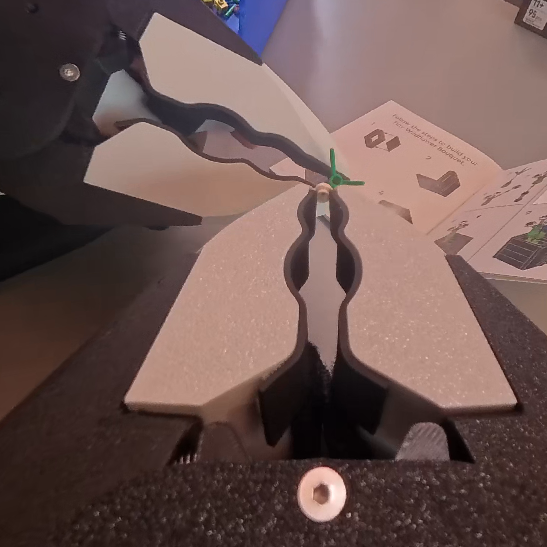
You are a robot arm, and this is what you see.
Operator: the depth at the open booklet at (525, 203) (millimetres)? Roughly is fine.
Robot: around 181 mm
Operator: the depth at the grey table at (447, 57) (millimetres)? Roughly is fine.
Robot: around 318 mm
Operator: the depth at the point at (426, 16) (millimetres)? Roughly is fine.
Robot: around 356 mm
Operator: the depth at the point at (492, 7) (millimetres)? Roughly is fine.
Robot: around 366 mm
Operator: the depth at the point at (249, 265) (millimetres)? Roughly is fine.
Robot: around 94 mm
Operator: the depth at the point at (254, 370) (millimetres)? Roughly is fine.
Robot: around 73 mm
